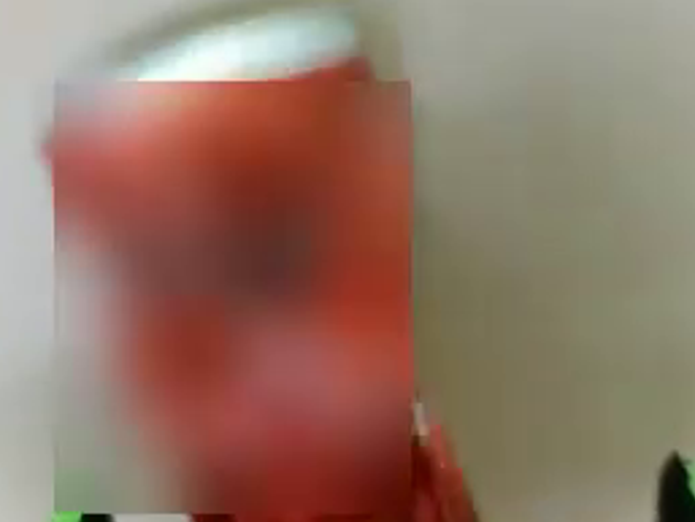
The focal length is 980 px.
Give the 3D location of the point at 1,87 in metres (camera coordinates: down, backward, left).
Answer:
(-0.032, -0.171, 0.063)

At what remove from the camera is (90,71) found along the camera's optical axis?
0.170 meters

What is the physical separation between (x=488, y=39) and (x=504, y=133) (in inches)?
0.67

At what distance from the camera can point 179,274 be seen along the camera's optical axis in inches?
5.18

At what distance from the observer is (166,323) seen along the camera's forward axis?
0.436 feet

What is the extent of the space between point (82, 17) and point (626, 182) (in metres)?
0.103

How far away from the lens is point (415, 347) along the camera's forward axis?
0.600ft

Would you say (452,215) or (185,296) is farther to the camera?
(452,215)

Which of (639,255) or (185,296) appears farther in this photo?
(639,255)

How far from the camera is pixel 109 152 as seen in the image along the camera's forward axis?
0.130 meters

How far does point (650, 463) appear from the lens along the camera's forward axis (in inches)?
7.43

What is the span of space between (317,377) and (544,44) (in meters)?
0.075

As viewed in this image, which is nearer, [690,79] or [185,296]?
[185,296]

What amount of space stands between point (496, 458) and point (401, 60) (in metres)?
0.078

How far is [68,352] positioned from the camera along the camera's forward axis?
182 millimetres

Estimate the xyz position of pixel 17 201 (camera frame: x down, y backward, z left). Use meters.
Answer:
(-0.011, -0.175, 0.061)

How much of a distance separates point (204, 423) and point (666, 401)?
3.78 inches

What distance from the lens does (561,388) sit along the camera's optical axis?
18.5 centimetres

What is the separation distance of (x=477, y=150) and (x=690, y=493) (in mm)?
74

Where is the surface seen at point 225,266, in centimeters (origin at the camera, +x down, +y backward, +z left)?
(0.1, -13.2, 1.6)

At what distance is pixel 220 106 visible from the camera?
0.130 m
